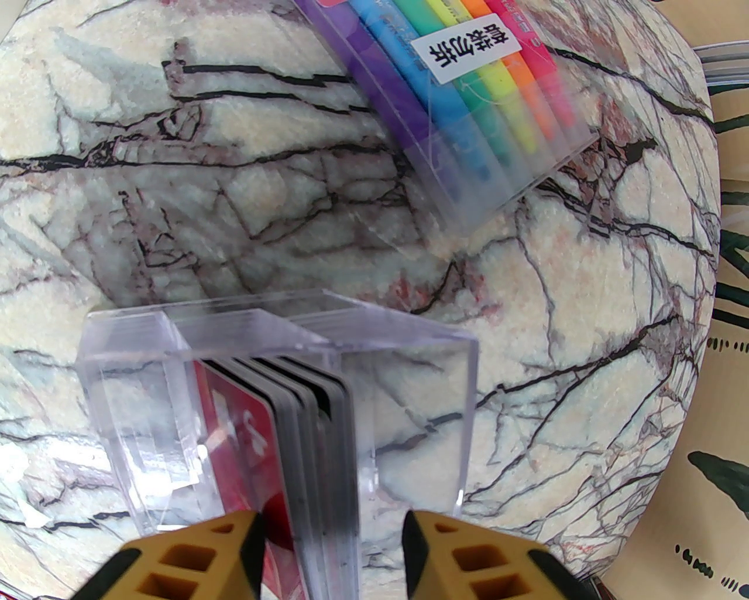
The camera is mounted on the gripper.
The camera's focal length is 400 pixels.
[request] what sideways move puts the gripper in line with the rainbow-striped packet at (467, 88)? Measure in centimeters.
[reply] right: 4.6 cm
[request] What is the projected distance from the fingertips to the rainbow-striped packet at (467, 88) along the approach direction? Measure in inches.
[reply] 3.4 in
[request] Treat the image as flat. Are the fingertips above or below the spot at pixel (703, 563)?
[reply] above
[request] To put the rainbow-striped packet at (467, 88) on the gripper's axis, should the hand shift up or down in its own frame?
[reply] up
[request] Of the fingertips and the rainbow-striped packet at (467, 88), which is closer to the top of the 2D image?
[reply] the rainbow-striped packet at (467, 88)
